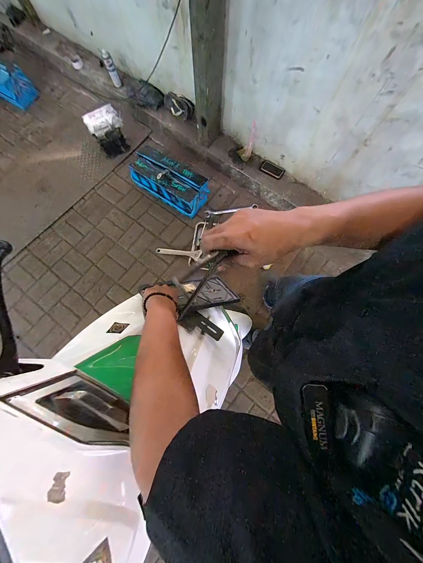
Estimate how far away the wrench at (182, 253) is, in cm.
142.0
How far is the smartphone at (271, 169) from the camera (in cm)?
145.9
